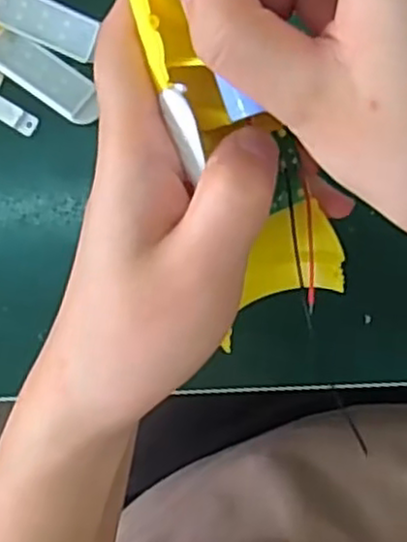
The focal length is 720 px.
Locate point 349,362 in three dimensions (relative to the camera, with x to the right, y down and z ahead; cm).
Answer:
(7.9, 4.9, 39.5)

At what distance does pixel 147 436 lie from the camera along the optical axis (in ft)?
1.45

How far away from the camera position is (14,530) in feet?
0.83

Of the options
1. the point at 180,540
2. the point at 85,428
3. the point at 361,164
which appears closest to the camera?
the point at 361,164

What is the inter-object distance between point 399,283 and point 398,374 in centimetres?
4.8

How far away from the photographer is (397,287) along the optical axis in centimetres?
38.4

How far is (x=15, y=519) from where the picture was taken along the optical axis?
25.2cm

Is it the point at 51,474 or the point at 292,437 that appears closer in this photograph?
the point at 51,474

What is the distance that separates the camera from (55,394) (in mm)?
227

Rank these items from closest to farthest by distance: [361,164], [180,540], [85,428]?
[361,164]
[85,428]
[180,540]

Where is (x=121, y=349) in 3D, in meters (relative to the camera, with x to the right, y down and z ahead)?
(-0.023, 0.022, 0.209)

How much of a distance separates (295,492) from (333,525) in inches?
0.95

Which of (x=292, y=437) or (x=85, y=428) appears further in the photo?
(x=292, y=437)

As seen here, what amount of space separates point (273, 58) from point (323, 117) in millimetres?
19

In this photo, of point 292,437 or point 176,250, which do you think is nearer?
point 176,250

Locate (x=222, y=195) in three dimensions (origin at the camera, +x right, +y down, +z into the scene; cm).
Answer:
(0.5, -2.0, 19.1)

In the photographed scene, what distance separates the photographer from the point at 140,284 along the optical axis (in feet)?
0.66

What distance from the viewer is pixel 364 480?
373 mm

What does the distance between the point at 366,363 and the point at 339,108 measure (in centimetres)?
24.0

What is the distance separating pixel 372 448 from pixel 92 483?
188 mm

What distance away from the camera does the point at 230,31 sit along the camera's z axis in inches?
6.74

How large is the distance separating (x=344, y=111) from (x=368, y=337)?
9.20 inches

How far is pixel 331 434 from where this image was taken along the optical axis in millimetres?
398
